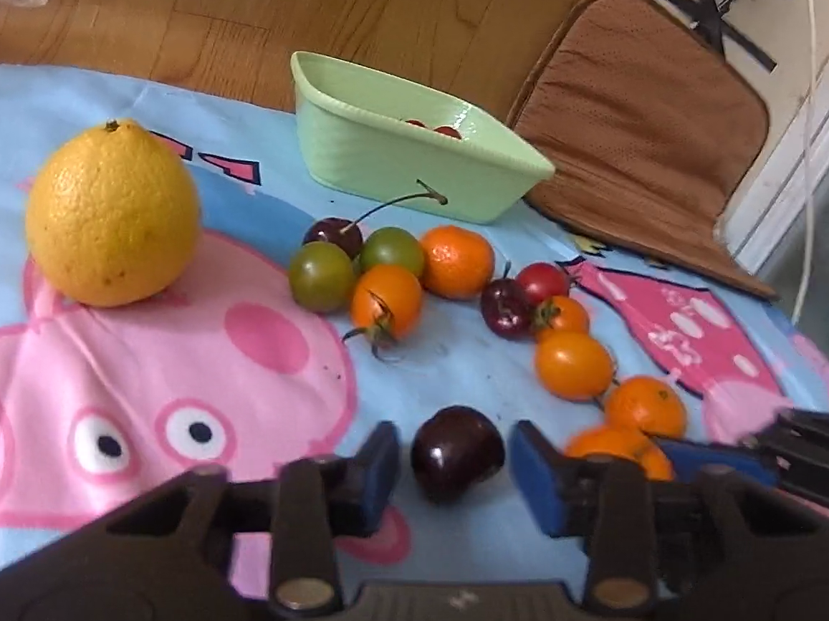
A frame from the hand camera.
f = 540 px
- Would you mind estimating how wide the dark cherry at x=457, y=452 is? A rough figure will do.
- 3 centimeters
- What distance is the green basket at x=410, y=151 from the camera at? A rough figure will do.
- 29 centimeters
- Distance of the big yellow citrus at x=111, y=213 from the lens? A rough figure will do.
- 13 centimeters
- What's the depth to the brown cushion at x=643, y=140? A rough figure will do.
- 56 centimeters
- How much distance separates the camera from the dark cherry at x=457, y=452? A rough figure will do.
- 15 centimeters
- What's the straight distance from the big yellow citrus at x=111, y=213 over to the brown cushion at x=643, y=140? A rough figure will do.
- 55 centimeters
